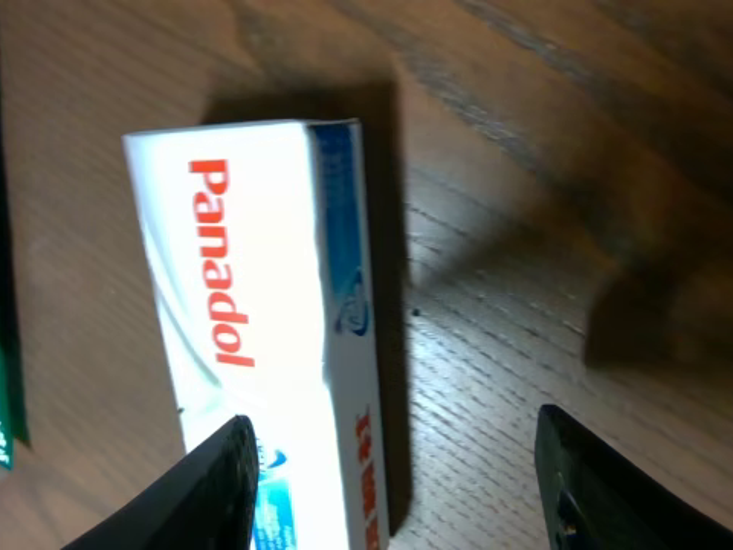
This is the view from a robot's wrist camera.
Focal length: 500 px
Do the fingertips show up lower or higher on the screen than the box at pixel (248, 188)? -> Lower
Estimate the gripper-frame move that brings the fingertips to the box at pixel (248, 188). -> 1.1 in left, 1.8 in up, 1.1 in forward
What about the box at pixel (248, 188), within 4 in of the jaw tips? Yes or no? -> Yes
